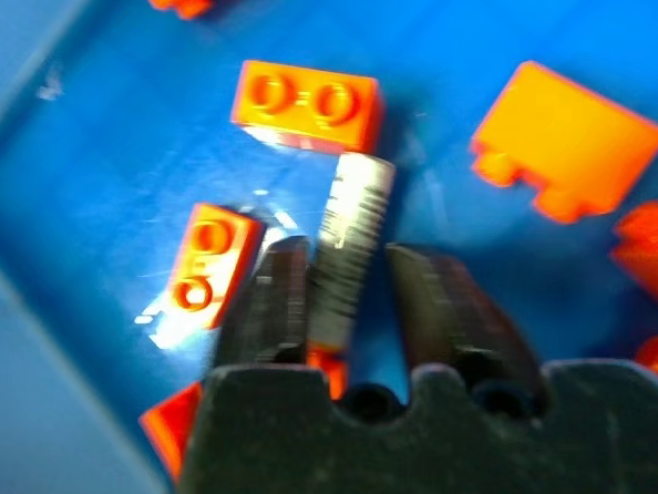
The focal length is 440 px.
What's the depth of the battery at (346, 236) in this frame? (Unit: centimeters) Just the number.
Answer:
10.8
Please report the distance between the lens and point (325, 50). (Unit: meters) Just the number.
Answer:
0.112
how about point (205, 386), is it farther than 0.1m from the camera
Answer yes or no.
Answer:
No.
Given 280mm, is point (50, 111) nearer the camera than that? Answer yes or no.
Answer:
Yes.
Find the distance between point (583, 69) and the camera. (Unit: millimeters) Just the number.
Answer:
97
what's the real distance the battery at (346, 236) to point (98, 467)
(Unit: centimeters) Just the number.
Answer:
9.4
